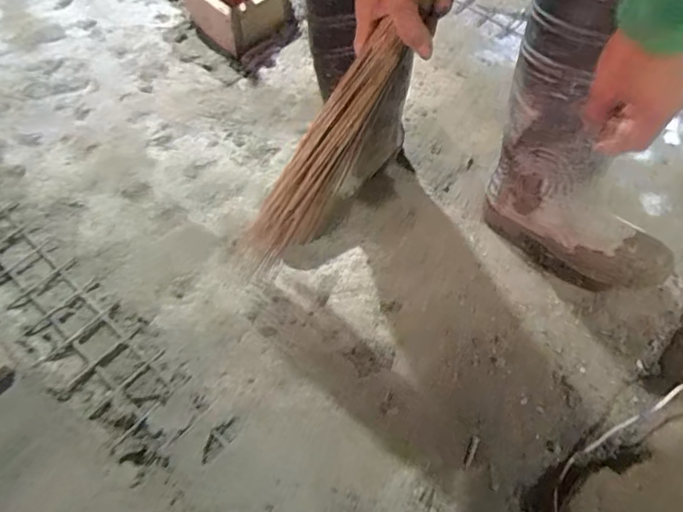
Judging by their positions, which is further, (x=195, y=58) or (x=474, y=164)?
(x=195, y=58)

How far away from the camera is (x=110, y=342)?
2.299 ft

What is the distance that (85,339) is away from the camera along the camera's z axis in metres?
0.70

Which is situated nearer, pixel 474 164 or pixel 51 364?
pixel 51 364

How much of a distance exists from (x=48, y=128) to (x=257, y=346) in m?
0.58

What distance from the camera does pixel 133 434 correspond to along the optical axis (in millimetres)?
634

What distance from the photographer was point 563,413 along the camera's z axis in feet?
2.15

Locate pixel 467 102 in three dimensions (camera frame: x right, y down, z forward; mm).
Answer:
(242, -293, 935)

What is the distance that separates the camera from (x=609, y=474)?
578 millimetres

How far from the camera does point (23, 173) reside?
84.2cm

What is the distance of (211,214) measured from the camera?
80.5cm

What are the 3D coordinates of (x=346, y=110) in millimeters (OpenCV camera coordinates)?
(6, -151, 512)

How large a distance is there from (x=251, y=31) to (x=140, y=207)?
1.418ft

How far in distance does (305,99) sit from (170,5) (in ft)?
1.34

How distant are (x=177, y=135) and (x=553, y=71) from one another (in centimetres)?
63.9

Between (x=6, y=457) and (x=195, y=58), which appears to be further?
(x=195, y=58)

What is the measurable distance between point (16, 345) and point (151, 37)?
671mm

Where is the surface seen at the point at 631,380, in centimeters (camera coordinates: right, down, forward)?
(40.5, 17.4, 67.5)

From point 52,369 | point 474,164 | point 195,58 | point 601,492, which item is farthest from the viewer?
point 195,58

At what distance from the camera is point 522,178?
27.68 inches

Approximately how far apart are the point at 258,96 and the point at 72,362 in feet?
1.84

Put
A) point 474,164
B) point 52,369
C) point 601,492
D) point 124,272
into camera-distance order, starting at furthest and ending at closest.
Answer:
point 474,164
point 124,272
point 52,369
point 601,492

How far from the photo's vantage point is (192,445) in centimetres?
62.8
